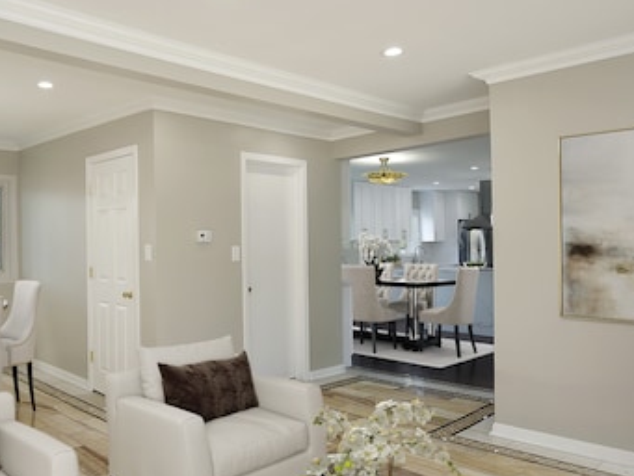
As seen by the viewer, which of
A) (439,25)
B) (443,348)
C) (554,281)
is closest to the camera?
(439,25)

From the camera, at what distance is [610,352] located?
3.85 meters

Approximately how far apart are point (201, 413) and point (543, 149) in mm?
2794

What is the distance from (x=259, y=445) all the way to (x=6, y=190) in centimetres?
490

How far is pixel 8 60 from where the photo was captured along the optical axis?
3.51m

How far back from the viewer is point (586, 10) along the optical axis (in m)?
3.32

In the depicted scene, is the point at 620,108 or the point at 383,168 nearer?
the point at 620,108

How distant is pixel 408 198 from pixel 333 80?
8399 mm

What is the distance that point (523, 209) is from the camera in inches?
165

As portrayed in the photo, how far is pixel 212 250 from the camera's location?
4.81 meters

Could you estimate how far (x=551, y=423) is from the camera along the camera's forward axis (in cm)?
404

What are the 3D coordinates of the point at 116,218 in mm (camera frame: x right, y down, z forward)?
(-1732, -167, 4793)

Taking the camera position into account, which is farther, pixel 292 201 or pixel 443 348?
pixel 443 348

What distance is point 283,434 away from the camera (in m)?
2.93

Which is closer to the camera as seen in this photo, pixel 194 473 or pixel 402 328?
pixel 194 473

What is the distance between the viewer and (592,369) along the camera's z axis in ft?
12.8

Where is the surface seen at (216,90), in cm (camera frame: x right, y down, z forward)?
(-66, -95, 371)

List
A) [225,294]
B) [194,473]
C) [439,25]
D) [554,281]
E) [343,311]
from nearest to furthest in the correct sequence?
[194,473]
[439,25]
[554,281]
[225,294]
[343,311]

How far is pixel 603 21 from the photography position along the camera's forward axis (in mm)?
3498

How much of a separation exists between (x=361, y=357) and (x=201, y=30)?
4.65m

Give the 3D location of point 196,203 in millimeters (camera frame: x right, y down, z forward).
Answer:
(-1006, -280, 4687)

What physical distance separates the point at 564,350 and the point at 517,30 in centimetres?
201

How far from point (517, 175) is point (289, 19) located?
1964 mm
